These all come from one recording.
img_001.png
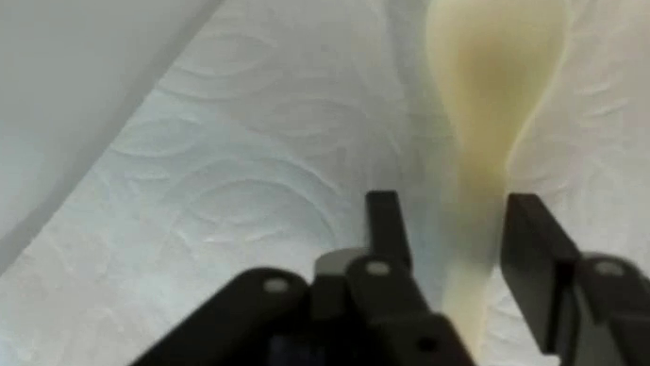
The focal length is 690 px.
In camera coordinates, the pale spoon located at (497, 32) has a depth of 178 millimeters.
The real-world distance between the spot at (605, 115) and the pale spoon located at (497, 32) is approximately 36 millimeters.
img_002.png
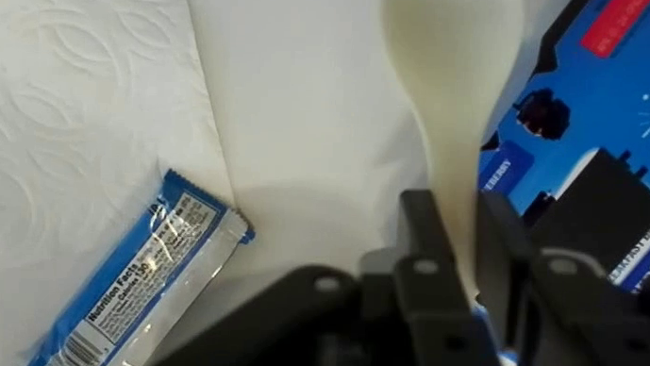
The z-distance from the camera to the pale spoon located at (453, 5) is 195 millimeters.
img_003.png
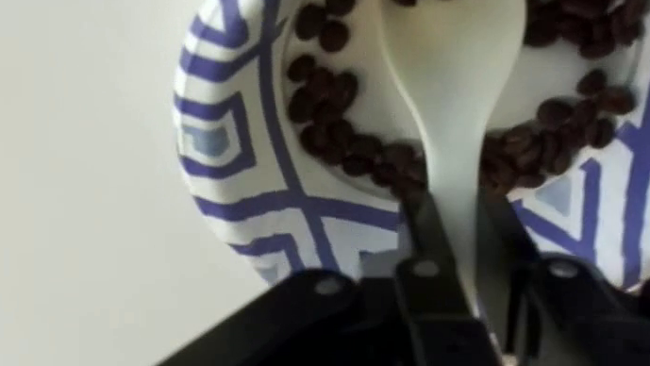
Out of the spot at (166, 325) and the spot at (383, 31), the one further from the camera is the spot at (166, 325).
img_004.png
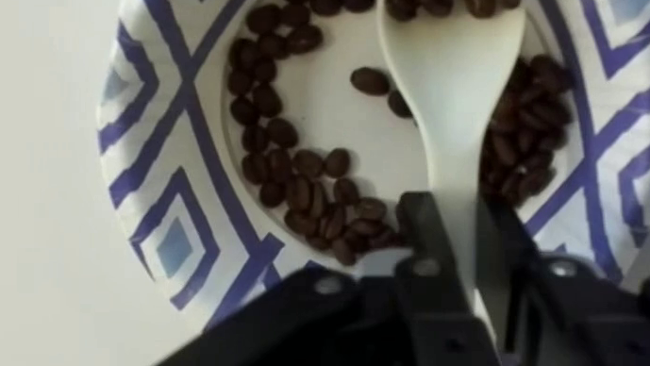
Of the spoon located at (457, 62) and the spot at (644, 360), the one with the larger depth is the spoon located at (457, 62).
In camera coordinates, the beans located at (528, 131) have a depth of 198 millimeters.
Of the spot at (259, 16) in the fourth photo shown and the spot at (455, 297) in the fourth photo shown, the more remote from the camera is the spot at (259, 16) in the fourth photo shown.
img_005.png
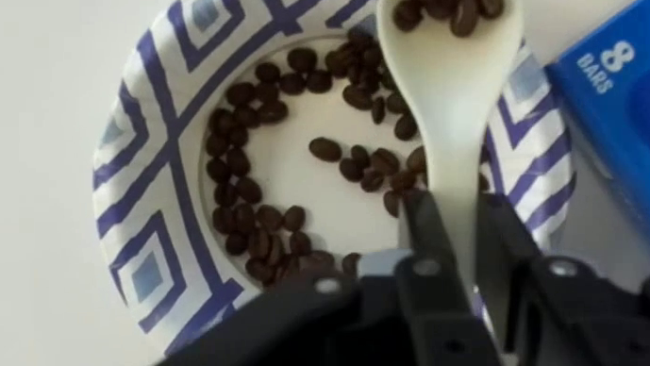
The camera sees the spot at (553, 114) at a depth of 208 millimeters.
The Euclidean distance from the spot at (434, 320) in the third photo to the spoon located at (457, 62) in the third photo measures 87 millimeters.
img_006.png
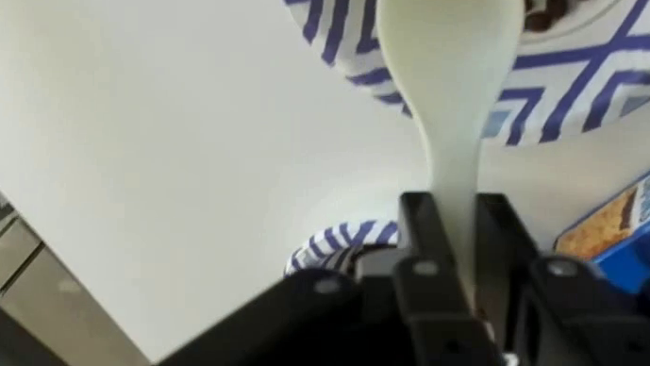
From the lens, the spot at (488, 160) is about 295 millimeters away.
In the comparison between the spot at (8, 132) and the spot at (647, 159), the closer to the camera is the spot at (647, 159).
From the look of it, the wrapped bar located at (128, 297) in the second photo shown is 317 millimeters from the camera.
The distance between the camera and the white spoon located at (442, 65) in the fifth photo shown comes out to 175 millimeters.
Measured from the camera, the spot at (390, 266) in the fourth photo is 137 millimeters away.
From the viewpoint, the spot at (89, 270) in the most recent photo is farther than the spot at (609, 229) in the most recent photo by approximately 232 millimeters.
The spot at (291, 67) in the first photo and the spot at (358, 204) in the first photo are 40 millimeters apart.
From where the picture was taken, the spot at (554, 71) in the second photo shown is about 278 millimeters away.
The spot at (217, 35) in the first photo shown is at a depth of 183 millimeters.
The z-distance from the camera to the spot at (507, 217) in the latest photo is 153 millimeters.
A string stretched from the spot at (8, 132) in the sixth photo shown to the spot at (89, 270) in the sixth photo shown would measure 114 millimeters.
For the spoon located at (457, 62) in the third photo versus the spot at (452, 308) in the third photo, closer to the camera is the spot at (452, 308) in the third photo.
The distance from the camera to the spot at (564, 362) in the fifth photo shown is 109 millimeters.
